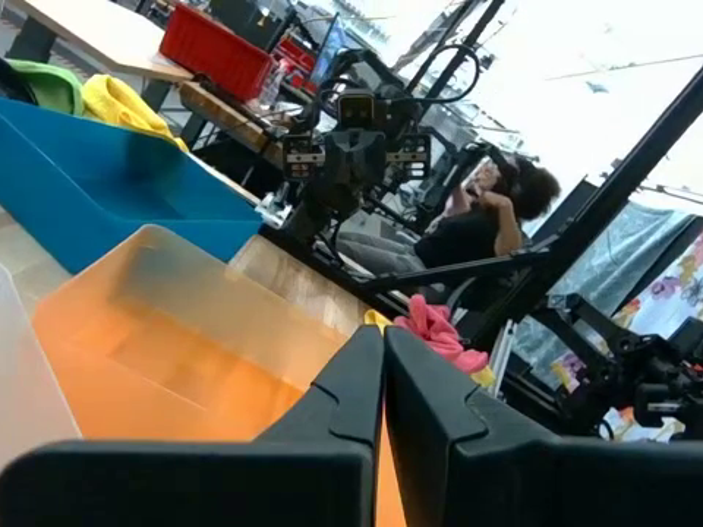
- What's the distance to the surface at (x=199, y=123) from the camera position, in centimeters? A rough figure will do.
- 195 cm
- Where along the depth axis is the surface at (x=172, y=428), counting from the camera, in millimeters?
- 318 mm
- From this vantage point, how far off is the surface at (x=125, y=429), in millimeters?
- 296 mm
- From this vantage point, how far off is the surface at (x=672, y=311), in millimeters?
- 2667 mm
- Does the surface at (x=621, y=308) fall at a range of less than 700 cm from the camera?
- yes
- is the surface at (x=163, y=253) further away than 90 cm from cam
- no
